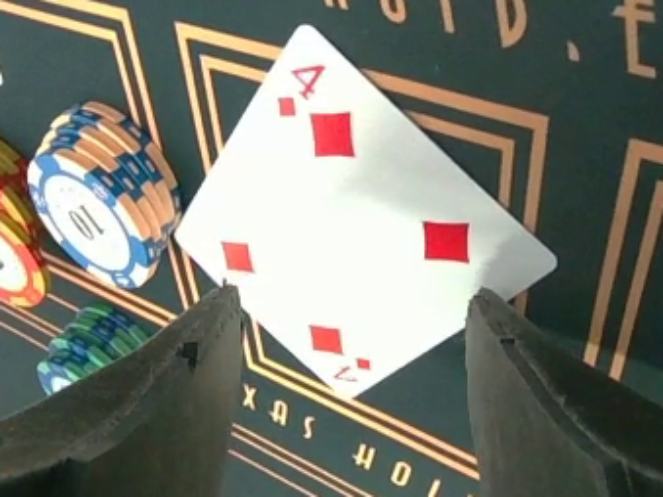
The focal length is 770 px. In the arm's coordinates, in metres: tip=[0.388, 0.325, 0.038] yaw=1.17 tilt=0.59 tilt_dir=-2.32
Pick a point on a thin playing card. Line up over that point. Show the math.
Thin playing card: at (354, 239)
Where the gripper would land: (392, 258)
Gap right in the image ≈ -0.009 m
Gap up in the image ≈ 0.001 m
Image right, in the arm's axes = (cos(yaw), sin(yaw)) = (cos(1.17), sin(1.17)) = (0.390, 0.921)
Image up, in the arm's axes = (-sin(yaw), cos(yaw)) = (-0.921, 0.390)
Move = gap right * image right + gap up * image up = -0.009 * (0.390, 0.921) + 0.001 * (-0.921, 0.390) = (-0.004, -0.008) m
Target = tip + move = (0.388, 0.325) + (-0.004, -0.008) = (0.384, 0.317) m
Distance to move = sqrt((-0.004)^2 + (-0.008)^2) = 0.009 m
Lined up to begin with (within 0.02 m)? 0.009 < 0.02, so yes
